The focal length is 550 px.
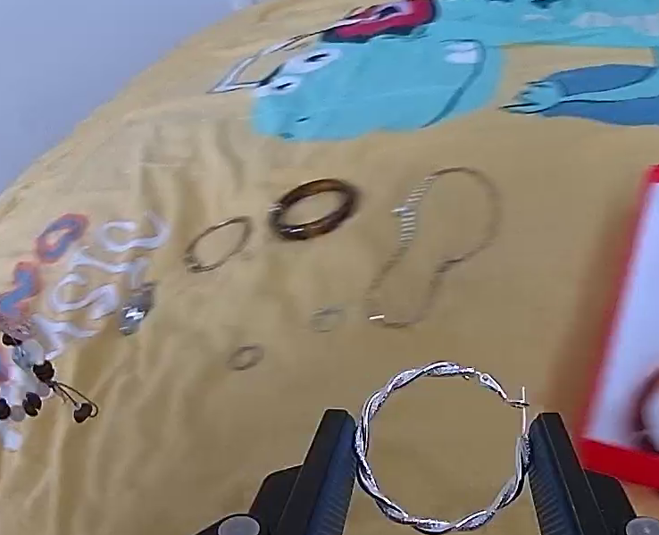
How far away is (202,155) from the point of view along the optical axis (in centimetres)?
63.0

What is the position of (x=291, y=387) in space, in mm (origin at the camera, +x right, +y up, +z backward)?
(-25, -73, -337)

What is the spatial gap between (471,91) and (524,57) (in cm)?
9.7

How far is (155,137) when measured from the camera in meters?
0.727

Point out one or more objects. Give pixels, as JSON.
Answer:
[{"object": "bracelet", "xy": [2, 356]}, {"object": "twisted silver hoop", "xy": [441, 459]}]

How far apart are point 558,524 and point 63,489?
1.142 feet

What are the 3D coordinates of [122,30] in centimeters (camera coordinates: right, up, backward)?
(-83.6, 89.9, -189.7)

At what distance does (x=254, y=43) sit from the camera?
97.4cm

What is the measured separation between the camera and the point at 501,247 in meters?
0.363

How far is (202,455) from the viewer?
0.317 metres

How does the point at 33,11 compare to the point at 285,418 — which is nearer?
the point at 285,418

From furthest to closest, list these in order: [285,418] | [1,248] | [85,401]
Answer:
[1,248]
[85,401]
[285,418]

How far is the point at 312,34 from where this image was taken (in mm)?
893

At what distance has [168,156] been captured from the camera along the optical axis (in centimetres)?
66.2

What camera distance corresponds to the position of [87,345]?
0.435 meters

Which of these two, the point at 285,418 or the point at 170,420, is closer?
the point at 285,418

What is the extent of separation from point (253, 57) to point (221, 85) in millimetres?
108

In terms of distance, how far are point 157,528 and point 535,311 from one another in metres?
0.260
